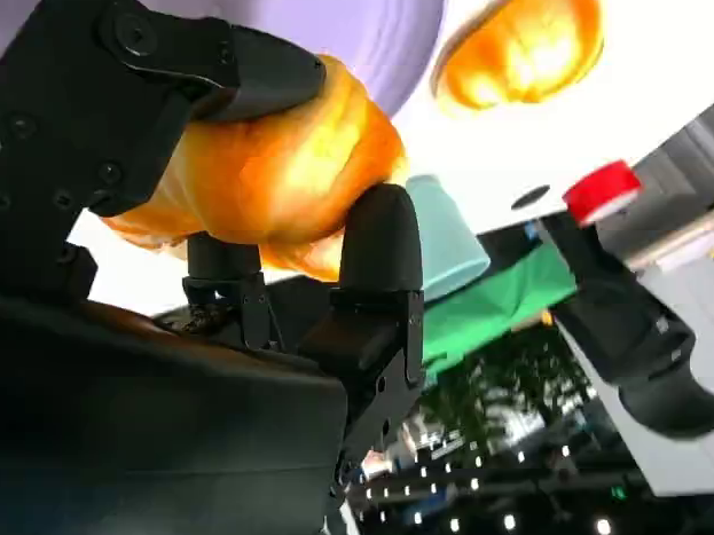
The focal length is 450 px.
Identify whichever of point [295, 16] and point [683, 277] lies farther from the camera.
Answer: point [683, 277]
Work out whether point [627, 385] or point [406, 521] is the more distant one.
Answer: point [406, 521]
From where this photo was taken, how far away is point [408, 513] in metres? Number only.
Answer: 4.39
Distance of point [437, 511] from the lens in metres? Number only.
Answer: 4.37
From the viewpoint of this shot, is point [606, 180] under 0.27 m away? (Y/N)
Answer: N
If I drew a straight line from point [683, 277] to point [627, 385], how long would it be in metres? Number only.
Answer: 0.85
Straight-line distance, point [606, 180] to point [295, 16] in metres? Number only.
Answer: 0.53
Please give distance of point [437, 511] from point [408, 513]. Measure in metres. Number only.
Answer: 0.28
